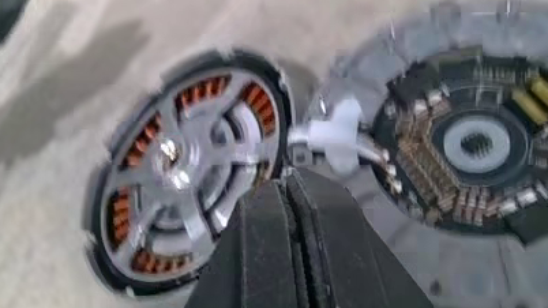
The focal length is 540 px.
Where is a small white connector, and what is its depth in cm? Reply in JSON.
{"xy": [332, 136], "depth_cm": 12.9}
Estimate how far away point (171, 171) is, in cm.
18.7
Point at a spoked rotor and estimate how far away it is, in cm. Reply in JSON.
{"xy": [182, 171], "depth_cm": 18.3}
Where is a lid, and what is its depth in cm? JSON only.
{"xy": [481, 143], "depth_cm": 11.6}
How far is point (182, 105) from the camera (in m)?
0.201
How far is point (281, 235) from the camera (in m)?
0.073
